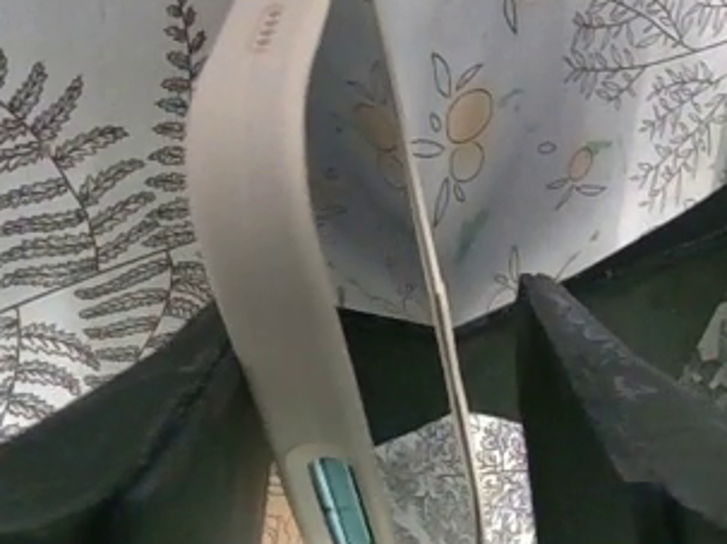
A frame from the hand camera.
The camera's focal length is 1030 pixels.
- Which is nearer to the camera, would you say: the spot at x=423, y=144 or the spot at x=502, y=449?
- The spot at x=423, y=144, I think.
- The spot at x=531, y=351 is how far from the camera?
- It's roughly 0.132 m from the lens.
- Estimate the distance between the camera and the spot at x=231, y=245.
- Somewhere near 0.098 m.
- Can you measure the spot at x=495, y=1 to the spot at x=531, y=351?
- That's roughly 0.088 m.
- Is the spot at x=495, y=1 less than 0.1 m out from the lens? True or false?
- false
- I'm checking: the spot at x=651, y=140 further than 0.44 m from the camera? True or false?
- false
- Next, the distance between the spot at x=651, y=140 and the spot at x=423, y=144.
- Approximately 0.080 m.
